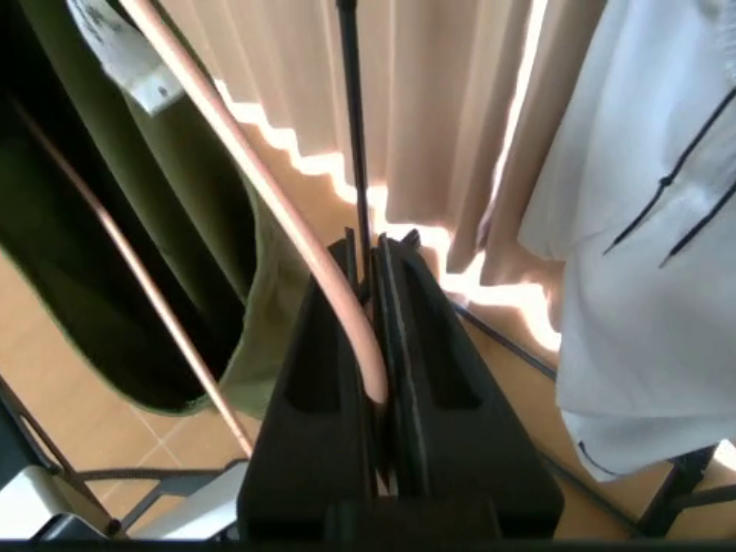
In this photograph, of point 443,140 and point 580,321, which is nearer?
point 580,321

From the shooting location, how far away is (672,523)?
1013 mm

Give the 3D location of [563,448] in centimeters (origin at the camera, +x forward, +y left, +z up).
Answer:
(110.4, -41.6, -37.0)

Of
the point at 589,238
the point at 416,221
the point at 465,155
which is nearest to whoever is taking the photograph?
the point at 589,238

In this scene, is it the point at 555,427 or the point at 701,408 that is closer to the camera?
the point at 701,408

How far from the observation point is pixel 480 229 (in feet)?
3.785

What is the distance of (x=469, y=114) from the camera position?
90.6 cm

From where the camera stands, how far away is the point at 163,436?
3.956 feet

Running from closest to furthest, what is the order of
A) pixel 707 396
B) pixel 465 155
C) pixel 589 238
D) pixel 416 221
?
pixel 707 396 → pixel 589 238 → pixel 465 155 → pixel 416 221

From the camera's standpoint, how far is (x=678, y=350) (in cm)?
43.8

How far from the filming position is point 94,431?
1.228 metres

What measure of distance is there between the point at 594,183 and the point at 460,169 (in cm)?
48.6

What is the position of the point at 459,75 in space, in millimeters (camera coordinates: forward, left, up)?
(900, -159, 353)

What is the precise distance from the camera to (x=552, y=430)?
44.32 inches

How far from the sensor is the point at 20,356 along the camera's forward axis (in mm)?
1336

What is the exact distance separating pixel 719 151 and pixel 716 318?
0.430 ft

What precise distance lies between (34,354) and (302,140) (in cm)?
97.1

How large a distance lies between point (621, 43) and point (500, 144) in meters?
0.379

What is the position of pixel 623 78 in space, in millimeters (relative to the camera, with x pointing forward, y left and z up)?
(541, -264, 205)

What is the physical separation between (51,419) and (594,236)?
133.7cm

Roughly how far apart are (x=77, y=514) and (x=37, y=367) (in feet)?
3.807

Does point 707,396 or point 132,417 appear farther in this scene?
point 132,417

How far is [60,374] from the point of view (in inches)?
51.27
